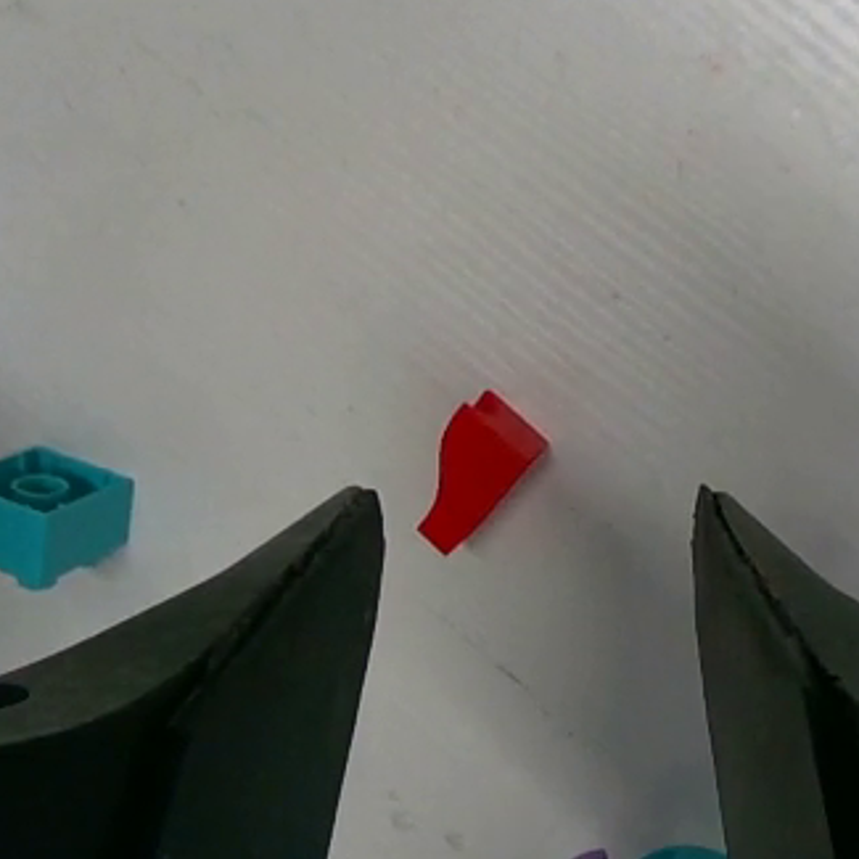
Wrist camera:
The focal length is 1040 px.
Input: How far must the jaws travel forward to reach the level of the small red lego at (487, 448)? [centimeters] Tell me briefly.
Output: Approx. 5.4 centimetres.
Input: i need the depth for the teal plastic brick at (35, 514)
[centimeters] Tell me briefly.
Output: About 24.6 centimetres from the camera.
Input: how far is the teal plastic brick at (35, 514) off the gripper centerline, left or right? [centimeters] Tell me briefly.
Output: Approximately 12.4 centimetres to the left.
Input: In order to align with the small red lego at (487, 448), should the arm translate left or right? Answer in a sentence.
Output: The answer is left.
